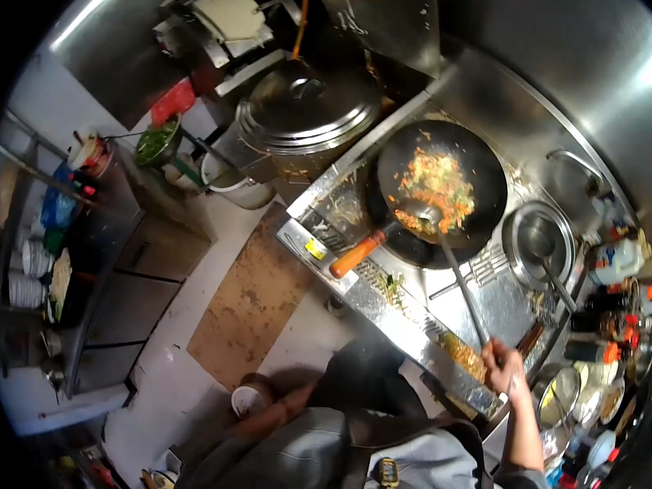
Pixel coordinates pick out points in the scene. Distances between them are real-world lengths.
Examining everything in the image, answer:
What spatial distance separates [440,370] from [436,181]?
1.777 ft

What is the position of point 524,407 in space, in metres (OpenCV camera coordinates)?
(0.313, 0.264, 0.244)

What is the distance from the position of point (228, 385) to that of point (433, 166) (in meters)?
1.787

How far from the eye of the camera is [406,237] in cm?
59.8

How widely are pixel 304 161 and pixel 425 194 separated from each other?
0.410 m

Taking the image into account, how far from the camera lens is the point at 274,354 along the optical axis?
1453 millimetres

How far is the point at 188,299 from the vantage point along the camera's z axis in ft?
5.291

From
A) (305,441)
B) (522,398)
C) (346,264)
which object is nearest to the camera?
(305,441)

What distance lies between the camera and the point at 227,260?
5.427 ft

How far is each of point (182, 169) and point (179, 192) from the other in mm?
243

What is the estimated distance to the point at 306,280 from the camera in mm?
1546

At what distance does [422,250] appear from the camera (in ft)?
1.976

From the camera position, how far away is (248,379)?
57.05 inches

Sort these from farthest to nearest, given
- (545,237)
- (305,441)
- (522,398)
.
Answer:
(545,237)
(522,398)
(305,441)

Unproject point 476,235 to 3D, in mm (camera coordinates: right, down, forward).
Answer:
(404, -29, 594)

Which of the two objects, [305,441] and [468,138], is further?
[468,138]

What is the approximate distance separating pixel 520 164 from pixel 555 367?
0.732 metres

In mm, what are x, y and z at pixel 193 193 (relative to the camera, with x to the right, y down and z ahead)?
(-1020, -393, 1703)

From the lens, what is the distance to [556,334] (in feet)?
1.687

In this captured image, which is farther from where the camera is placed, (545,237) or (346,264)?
(545,237)

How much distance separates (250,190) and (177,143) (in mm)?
627

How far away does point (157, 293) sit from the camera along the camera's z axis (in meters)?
1.358
